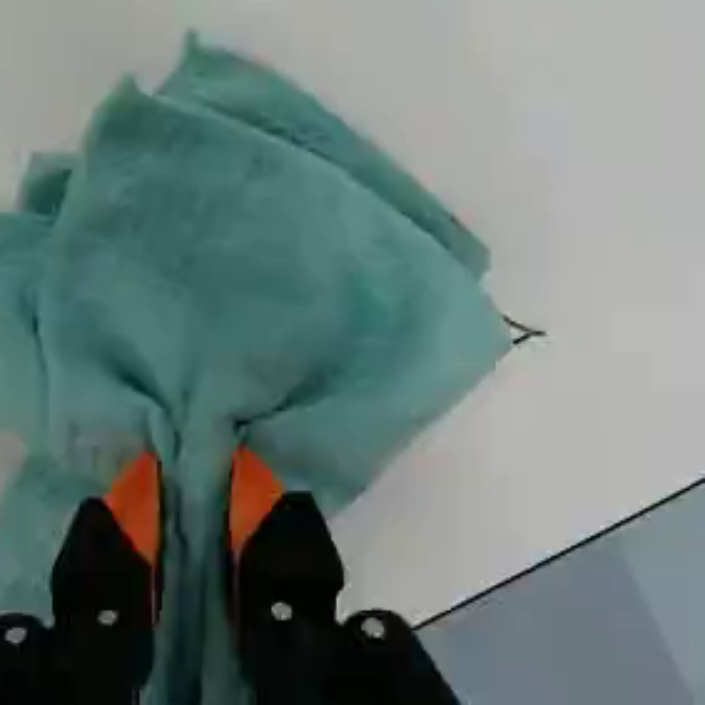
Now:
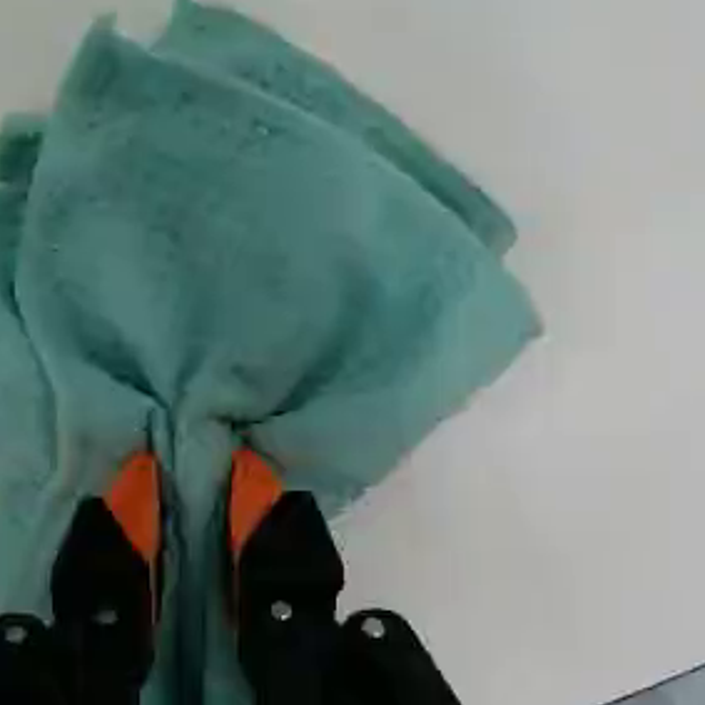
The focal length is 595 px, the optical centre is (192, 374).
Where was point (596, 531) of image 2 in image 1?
[427, 438]
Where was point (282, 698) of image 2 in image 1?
on the gripper
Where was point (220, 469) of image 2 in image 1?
moved
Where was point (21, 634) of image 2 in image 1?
on the gripper
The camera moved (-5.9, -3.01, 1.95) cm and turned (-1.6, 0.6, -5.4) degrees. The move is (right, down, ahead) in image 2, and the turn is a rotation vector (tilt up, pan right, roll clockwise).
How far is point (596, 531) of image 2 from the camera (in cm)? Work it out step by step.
Match in image 1: (427, 438)
Lens distortion: small
Corrected for the turn = (427, 438) rotated by (1.6, -0.6, 5.4) degrees = (413, 442)
Disparity in x = 413 - 596 = -183 px
Pixels from centre = 413 - 192 = 221 px
Depth = (focal length × move right - pixels from centre × move ahead) / disparity = (595 × (-5.9) - 221 × 1.95) / (-183) = (-3510.5 - 430.95) / (-183) = -3941.45 / (-183) = 21.5 cm
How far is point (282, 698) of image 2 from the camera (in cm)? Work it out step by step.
Match in image 1: it moves with the camera, so can't triangulate
Estimated depth ≈ 10.9 cm
